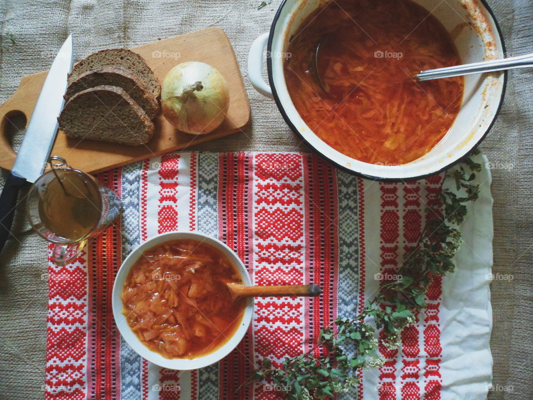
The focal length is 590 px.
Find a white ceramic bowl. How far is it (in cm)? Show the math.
Location: (133, 336)
Opposite edges: (137, 247), (217, 360)
Size in pixels = sqrt((217 - 137)^2 + (360 - 247)^2) = 138 px
True size: about 14.5 cm
Depth = focal length * true size / size in pixels = 590 * 14.5 / 138 = 62.0 cm
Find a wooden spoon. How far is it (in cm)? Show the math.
Location: (272, 291)
Opposite edges: (229, 291), (321, 291)
Size in pixels = 321 - 229 = 92 px
True size: about 9.2 cm
Depth = focal length * true size / size in pixels = 590 * 9.2 / 92 = 59.0 cm
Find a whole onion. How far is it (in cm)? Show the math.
Location: (195, 97)
Opposite edges: (185, 62), (204, 133)
Size in pixels = sqrt((204 - 185)^2 + (133 - 62)^2) = 73 px
True size: about 7.9 cm
Depth = focal length * true size / size in pixels = 590 * 7.9 / 73 = 63.8 cm
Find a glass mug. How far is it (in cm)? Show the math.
Location: (69, 208)
Opposite edges: (58, 157), (77, 255)
Size in pixels = sqrt((77 - 58)^2 + (255 - 157)^2) = 100 px
True size: about 10.7 cm
Depth = focal length * true size / size in pixels = 590 * 10.7 / 100 = 63.1 cm
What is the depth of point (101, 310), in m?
0.674
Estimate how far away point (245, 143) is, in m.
0.694
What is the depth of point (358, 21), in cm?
61.7
